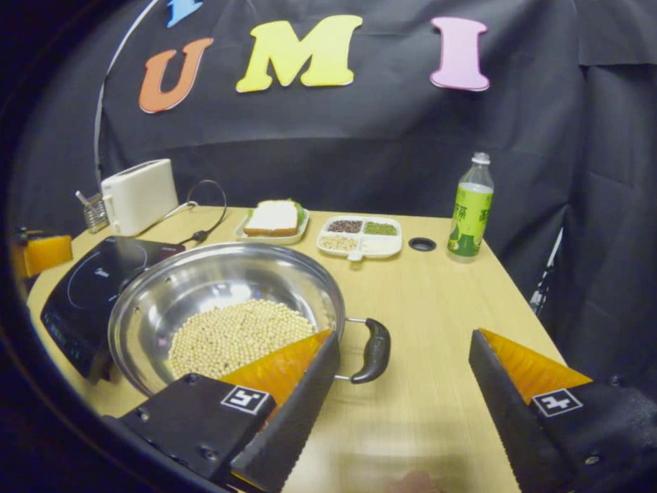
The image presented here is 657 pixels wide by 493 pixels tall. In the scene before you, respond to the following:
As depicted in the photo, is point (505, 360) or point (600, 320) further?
point (600, 320)

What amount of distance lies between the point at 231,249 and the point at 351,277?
185 millimetres

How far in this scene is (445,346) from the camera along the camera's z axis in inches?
10.37

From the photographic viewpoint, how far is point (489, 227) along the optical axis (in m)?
0.69

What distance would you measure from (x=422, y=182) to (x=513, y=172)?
0.894 ft

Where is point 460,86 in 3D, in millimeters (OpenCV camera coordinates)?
(312, -478, 517)

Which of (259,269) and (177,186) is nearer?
(259,269)

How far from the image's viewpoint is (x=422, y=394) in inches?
8.36

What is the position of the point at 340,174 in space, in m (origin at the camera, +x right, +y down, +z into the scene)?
(0.027, -0.226, 0.726)

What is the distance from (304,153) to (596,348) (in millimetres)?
1040

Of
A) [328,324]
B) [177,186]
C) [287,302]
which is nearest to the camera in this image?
[328,324]

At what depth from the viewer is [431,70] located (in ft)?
1.73

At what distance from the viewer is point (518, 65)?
1.425ft

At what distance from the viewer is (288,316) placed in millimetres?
308

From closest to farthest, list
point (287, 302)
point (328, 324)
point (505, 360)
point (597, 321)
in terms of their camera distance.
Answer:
point (505, 360) < point (328, 324) < point (287, 302) < point (597, 321)

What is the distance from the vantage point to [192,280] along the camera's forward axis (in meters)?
0.34

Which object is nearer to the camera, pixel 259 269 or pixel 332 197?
pixel 259 269

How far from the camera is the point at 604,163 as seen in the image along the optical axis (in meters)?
0.38

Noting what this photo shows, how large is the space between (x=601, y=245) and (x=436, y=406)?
0.66 metres

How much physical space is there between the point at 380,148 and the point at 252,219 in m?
0.40

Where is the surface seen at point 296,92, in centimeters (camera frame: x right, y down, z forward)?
(-12.3, -48.1, 64.2)

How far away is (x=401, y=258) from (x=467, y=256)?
0.11 metres

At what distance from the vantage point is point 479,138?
58.3 cm
